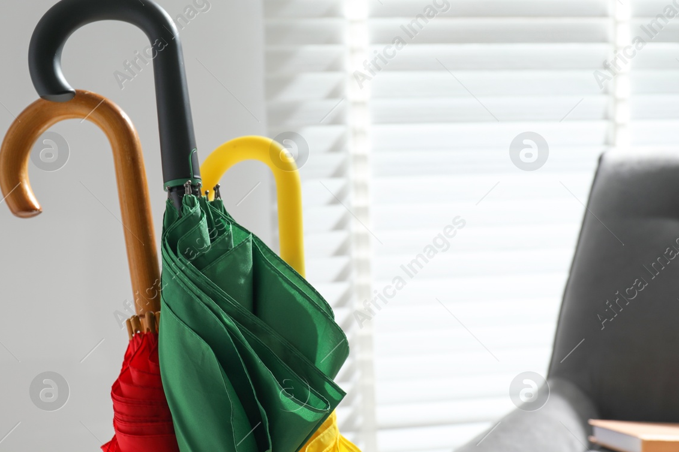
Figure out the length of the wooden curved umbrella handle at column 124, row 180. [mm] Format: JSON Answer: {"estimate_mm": 168}
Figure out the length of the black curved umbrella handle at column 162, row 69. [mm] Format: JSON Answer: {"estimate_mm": 157}
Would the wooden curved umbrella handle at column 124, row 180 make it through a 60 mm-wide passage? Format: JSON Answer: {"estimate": false}
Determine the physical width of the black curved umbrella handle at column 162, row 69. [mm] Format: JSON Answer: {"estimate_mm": 98}
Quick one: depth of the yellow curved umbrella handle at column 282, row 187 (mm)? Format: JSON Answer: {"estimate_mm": 649}
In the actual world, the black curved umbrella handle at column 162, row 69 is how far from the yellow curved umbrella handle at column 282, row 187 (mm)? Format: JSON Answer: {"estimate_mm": 132}
